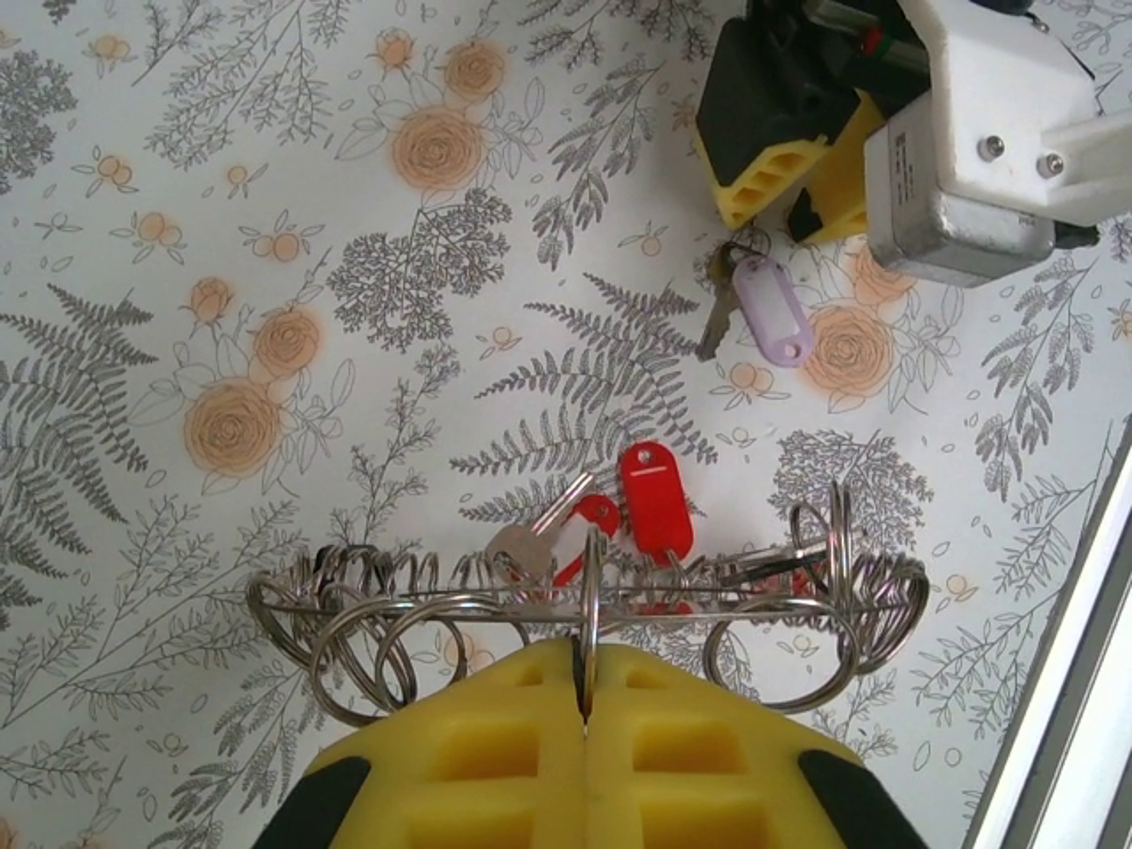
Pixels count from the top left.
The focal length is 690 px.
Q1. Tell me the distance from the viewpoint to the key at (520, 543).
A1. 269 mm

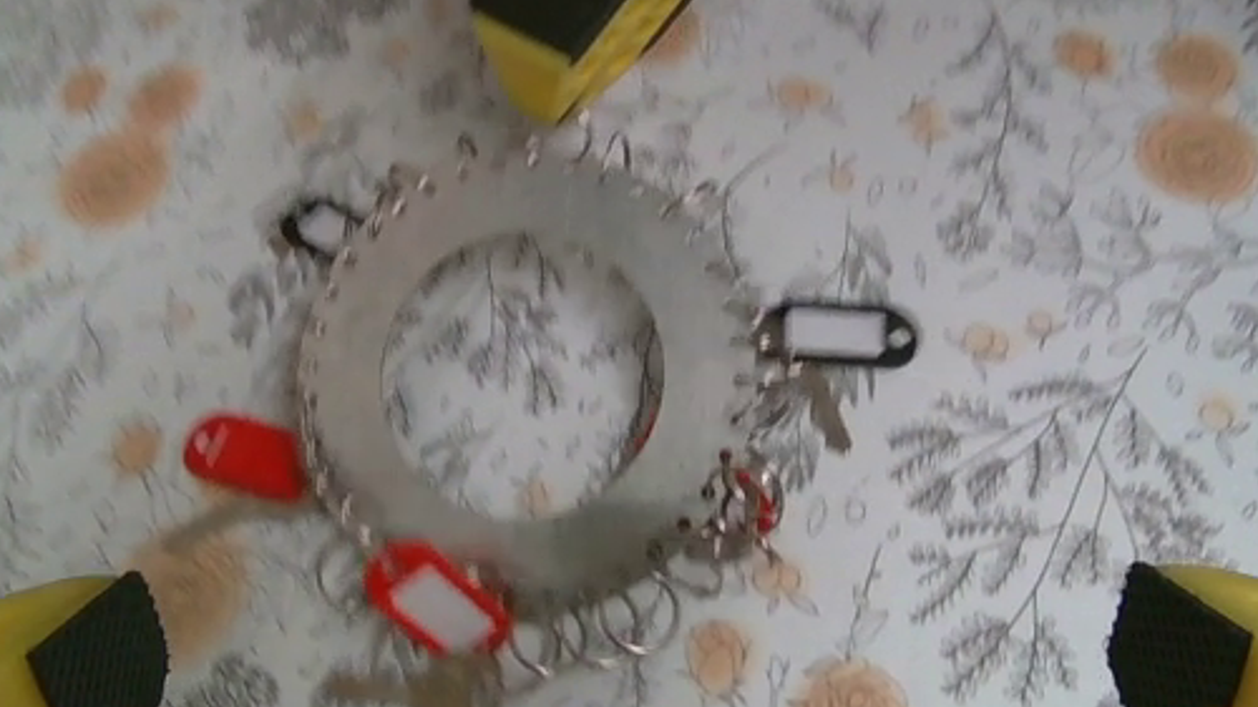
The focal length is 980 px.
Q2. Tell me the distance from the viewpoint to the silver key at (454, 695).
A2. 271 mm

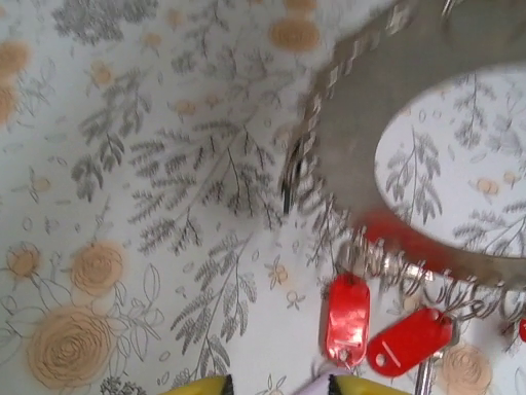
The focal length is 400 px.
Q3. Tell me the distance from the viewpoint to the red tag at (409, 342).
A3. 205 mm

